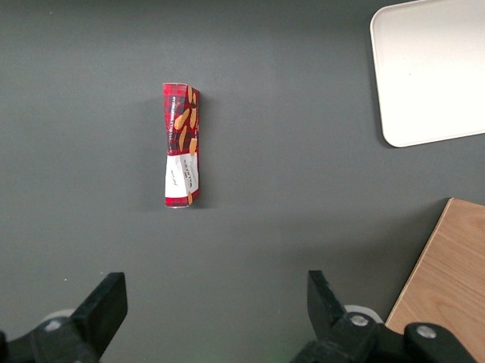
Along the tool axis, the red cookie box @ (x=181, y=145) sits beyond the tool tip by 39.5 cm.
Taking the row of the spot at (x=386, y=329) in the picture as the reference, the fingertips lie above it.
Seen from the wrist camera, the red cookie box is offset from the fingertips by 8.5 cm left.
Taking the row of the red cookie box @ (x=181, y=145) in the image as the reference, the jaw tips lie below it.
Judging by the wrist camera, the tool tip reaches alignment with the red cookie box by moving up.
